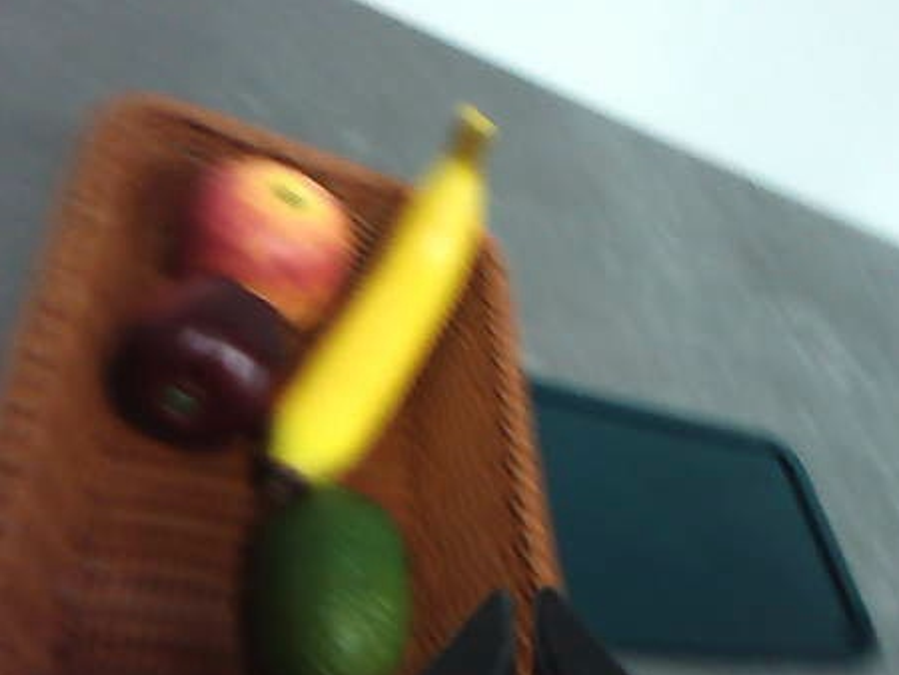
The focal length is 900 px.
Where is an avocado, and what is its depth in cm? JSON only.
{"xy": [330, 596], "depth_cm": 29.9}
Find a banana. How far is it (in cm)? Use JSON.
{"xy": [380, 308], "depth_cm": 39.5}
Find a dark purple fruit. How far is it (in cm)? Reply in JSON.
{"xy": [196, 362], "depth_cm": 32.5}
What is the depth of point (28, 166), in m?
0.42
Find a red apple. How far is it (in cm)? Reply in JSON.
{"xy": [264, 234], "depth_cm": 36.4}
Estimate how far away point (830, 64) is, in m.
0.78
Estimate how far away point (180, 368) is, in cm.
32.5
